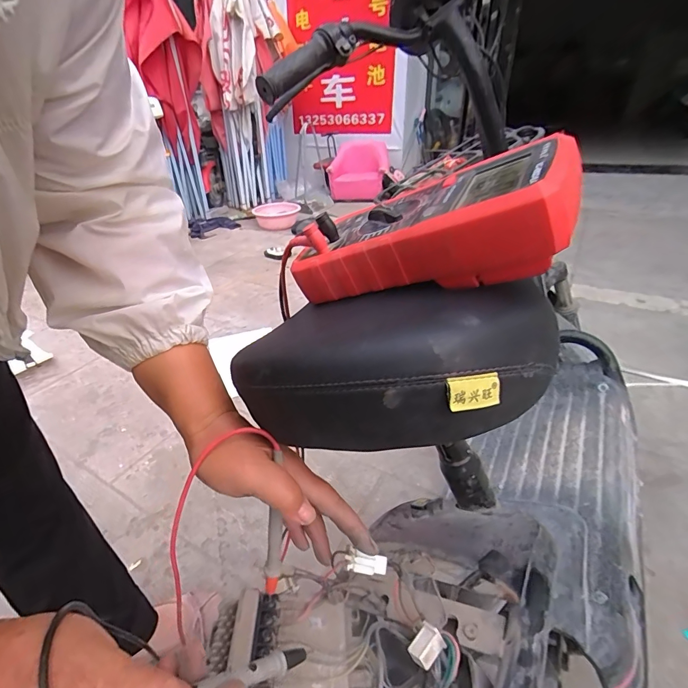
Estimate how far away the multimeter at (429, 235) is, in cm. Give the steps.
Opposite edges: (298, 287), (582, 183)
Physical size ≈ 20.8 cm
Apparent size = √((582 − 298)² + (287 − 183)²) = 302 px
Focal length ≈ 400 px
Distance = focal length × physical size / apparent size = 400 × 20.8 / 302 = 27.5 cm
